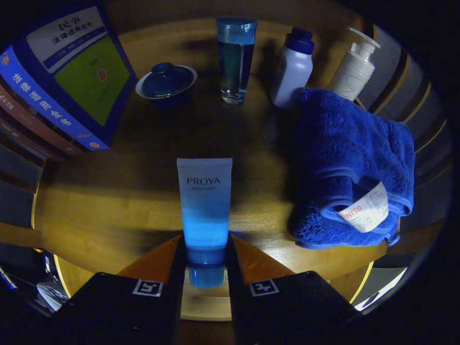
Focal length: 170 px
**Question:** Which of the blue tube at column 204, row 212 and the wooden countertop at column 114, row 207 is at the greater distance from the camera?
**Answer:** wooden countertop

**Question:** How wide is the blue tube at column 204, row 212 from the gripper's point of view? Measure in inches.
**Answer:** 1.2

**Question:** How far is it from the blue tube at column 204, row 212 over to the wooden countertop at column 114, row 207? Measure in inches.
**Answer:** 4.5

